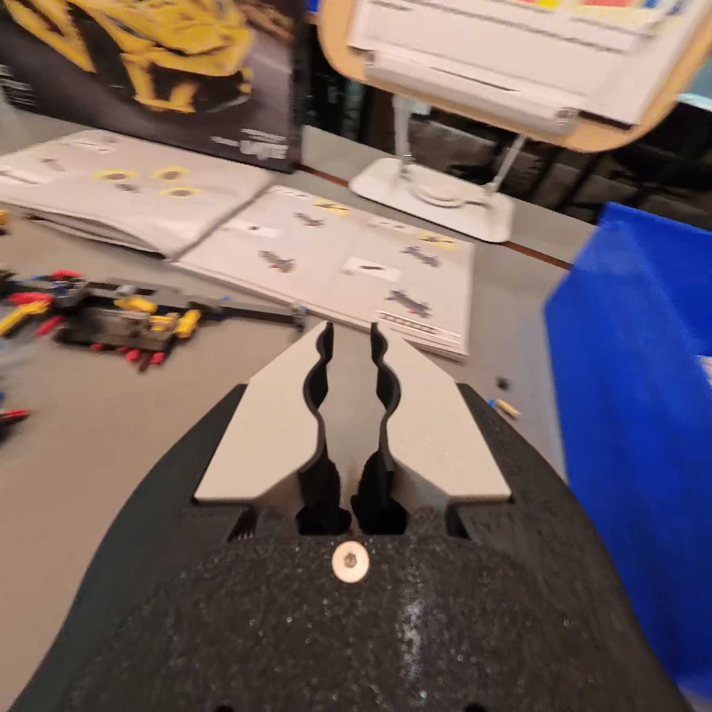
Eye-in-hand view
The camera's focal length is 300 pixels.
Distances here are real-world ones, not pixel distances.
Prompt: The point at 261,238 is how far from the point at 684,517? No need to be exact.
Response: 0.34 m

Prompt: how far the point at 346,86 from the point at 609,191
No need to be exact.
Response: 2.28 m

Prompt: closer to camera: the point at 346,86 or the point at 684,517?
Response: the point at 684,517

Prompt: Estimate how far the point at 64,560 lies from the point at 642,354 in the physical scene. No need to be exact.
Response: 0.31 m

